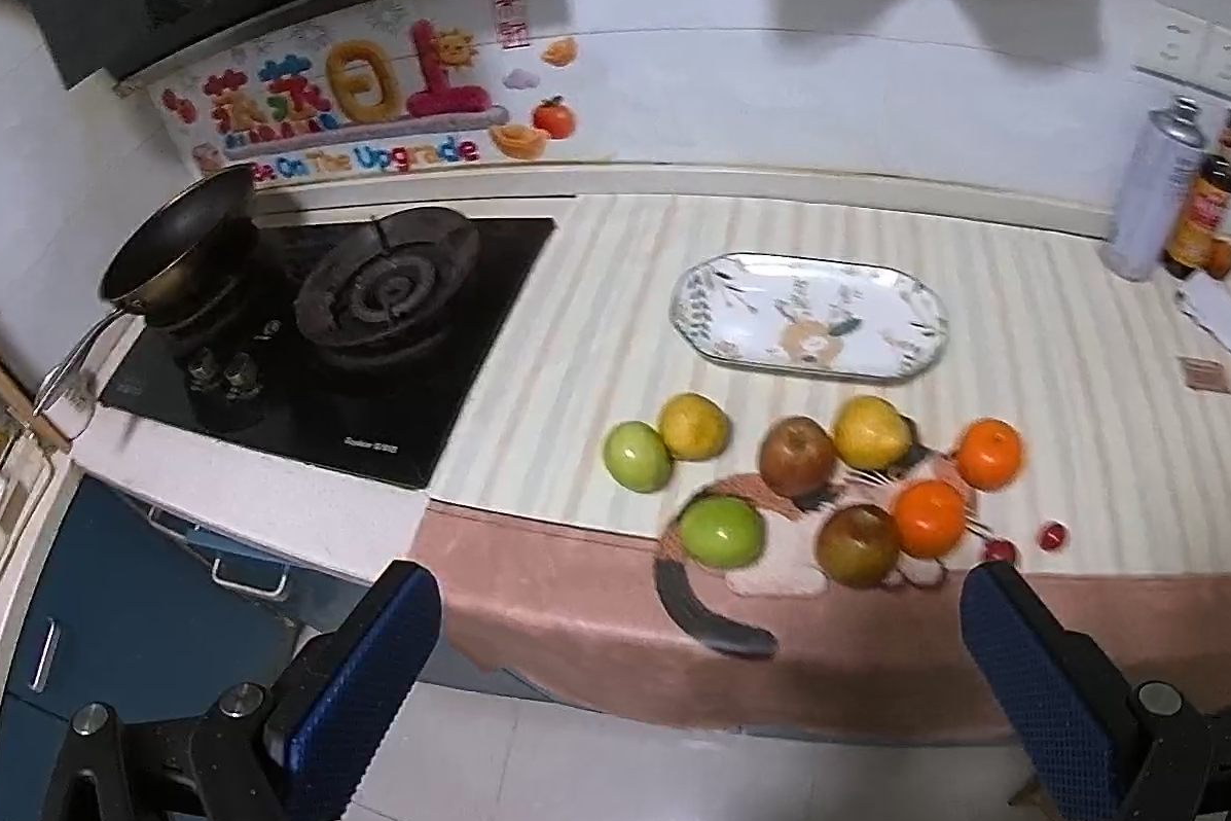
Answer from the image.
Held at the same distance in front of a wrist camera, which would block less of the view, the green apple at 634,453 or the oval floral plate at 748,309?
the green apple
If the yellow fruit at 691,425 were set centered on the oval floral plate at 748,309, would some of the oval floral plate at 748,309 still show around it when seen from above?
yes
